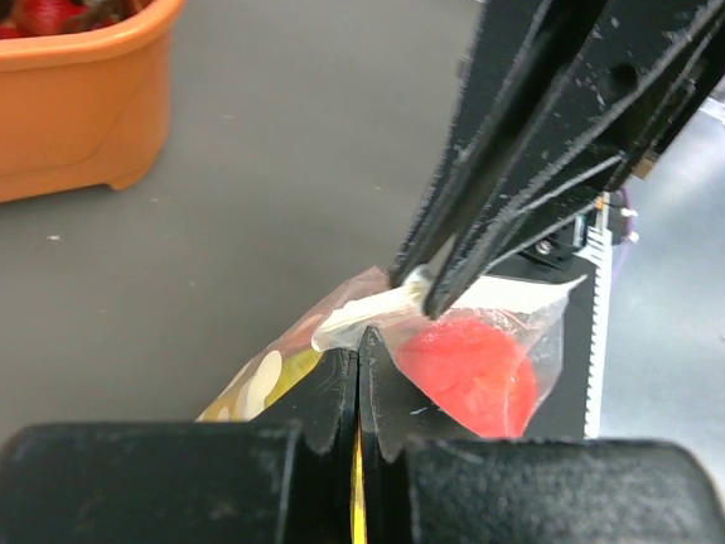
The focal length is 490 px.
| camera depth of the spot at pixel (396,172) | 48.4 centimetres. |
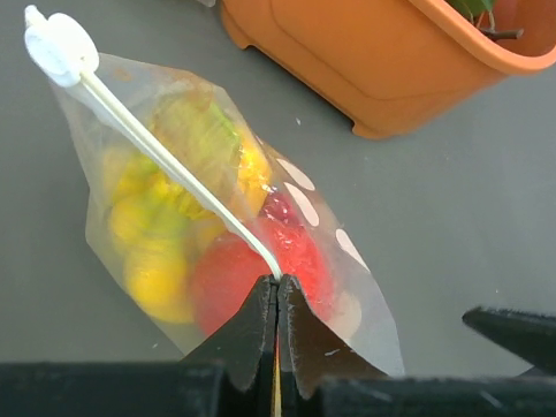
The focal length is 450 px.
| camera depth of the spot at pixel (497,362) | 44.0 centimetres. |
